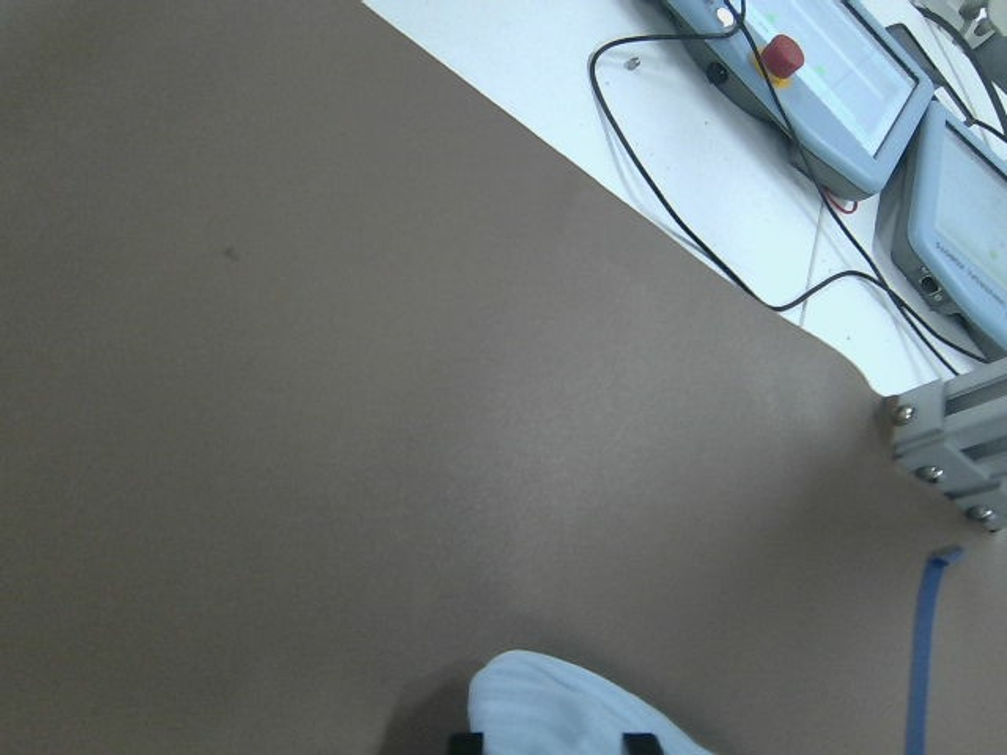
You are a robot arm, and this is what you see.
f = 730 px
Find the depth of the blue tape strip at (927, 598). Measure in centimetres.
Approximately 28.7 cm

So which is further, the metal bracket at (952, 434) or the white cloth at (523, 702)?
The metal bracket

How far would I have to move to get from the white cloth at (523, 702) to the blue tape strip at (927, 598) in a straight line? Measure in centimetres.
Approximately 19.5 cm

